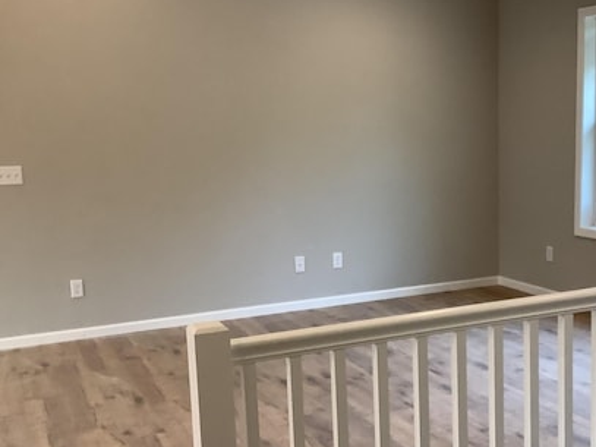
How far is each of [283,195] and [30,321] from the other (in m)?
1.95

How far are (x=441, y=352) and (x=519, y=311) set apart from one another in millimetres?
2745

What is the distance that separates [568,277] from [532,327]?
4001 mm

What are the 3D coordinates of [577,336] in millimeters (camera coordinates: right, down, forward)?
(1778, 715, 5168)

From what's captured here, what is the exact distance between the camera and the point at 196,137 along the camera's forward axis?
19.4 feet

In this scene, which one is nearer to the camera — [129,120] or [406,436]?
[406,436]

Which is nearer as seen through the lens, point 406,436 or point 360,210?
point 406,436

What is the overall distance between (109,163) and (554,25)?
329cm

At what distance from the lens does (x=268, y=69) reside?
6038mm

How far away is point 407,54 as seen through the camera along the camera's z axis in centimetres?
644

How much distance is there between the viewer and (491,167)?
6.80m

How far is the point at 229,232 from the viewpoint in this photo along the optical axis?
6.07 metres

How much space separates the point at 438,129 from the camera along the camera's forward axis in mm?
6594

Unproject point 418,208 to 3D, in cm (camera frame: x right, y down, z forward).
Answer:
(95, -12, 660)

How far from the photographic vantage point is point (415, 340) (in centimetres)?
223

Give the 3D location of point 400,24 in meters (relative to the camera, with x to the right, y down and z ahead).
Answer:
(0.78, -1.51, 6.39)

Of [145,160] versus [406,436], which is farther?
[145,160]

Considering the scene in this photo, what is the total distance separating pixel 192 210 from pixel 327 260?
1.11 m

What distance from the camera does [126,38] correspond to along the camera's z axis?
224 inches

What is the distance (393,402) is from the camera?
417 cm

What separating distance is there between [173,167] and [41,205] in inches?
35.2
